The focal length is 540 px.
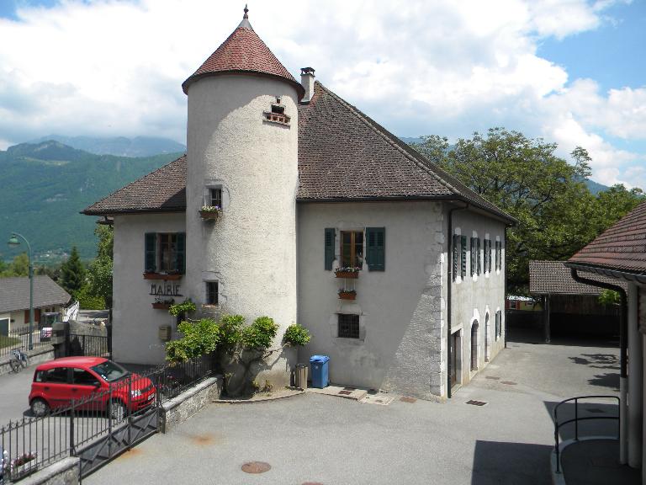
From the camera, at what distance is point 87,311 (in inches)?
2064

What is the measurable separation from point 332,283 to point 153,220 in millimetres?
7330

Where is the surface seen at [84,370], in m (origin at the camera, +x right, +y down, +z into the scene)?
(-6.13, 3.30, 13.89)

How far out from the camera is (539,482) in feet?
34.1

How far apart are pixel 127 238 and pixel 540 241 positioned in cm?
2624

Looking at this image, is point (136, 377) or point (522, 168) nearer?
point (136, 377)

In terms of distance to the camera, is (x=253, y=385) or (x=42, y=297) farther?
(x=42, y=297)

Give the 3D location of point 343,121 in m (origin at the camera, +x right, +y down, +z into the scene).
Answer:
(0.76, -4.46, 19.98)

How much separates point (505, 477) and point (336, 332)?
25.2ft

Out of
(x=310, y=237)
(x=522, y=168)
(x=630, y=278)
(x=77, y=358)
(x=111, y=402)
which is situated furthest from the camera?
(x=522, y=168)

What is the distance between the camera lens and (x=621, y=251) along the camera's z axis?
8.59m

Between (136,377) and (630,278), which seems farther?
(136,377)

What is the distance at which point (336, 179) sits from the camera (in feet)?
58.1

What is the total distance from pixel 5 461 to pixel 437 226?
1198 cm

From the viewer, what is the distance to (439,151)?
44812 mm

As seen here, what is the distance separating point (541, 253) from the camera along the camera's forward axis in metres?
36.3

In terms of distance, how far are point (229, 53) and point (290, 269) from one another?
23.1 ft

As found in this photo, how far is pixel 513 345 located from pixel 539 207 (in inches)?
518

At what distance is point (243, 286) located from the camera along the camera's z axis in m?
16.2

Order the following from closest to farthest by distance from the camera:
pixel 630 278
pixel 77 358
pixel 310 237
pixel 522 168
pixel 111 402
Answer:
pixel 630 278
pixel 111 402
pixel 77 358
pixel 310 237
pixel 522 168

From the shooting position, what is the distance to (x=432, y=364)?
16062 millimetres

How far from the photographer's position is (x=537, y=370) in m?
21.6

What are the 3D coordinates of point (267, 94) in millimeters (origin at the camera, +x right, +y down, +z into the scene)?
(-1728, -4560, 16703)
